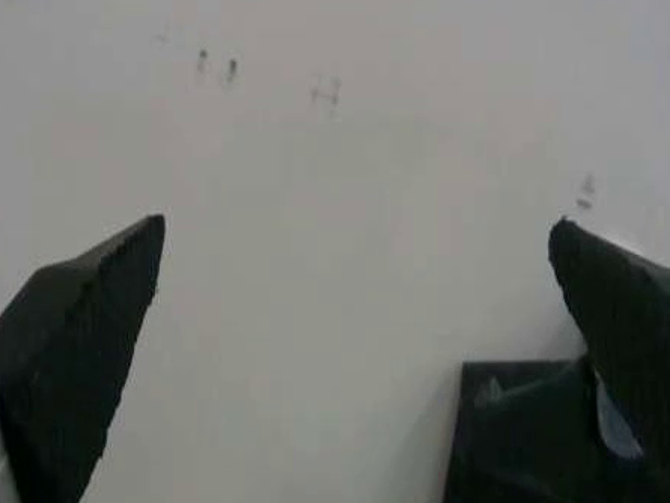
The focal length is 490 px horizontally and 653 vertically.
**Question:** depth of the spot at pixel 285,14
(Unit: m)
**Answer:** 0.467

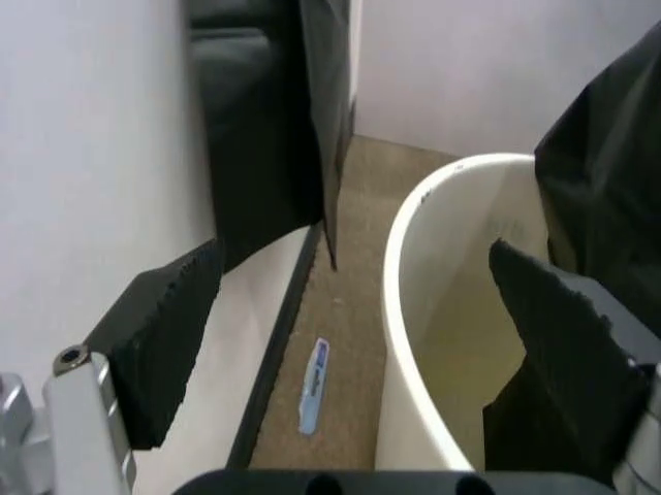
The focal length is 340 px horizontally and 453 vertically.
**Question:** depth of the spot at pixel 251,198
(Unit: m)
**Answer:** 0.216

